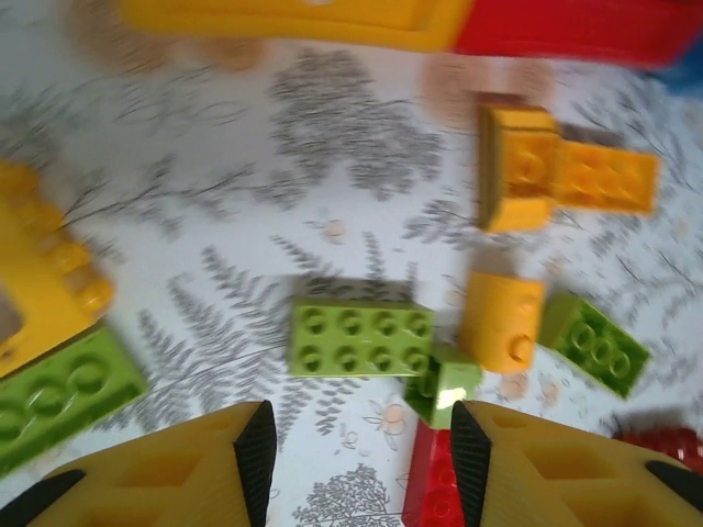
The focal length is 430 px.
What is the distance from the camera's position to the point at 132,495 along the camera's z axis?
58 mm

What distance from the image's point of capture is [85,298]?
14.6cm

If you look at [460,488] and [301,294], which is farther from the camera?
[301,294]

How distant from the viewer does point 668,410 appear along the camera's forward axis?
0.920 ft

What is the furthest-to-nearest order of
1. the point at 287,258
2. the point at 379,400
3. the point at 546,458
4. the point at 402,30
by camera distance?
the point at 379,400 > the point at 287,258 > the point at 402,30 > the point at 546,458

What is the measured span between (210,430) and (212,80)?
0.484ft

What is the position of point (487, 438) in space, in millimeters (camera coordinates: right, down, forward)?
(22, 29, 71)

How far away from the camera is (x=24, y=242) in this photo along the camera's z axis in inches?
5.31

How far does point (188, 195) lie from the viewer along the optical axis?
0.18 metres

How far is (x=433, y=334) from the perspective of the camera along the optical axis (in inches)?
8.66

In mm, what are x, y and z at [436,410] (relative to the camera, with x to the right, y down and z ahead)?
(36, 65, 190)

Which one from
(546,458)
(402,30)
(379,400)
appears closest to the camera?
(546,458)

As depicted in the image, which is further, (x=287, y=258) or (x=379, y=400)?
(x=379, y=400)

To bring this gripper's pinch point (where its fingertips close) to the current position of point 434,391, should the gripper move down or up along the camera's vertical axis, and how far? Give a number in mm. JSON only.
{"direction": "down", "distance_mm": 23}

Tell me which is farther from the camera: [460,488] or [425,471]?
[425,471]

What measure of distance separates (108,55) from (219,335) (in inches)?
4.71

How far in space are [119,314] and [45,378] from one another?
33 mm

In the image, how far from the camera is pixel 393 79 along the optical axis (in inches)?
7.77

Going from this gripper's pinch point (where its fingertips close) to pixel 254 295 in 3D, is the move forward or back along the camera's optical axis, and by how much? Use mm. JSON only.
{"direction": "forward", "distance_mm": 97}

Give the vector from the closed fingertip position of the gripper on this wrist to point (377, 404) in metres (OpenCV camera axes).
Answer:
(0.009, 0.036, 0.122)

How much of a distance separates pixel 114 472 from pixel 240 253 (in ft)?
0.42

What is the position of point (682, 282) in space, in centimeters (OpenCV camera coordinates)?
(20.9, 1.2, 27.0)

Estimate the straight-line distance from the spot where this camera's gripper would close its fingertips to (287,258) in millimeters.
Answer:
111

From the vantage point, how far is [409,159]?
20.4 centimetres

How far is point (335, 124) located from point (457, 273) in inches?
3.76

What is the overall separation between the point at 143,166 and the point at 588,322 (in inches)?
8.99

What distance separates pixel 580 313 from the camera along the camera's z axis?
225 millimetres
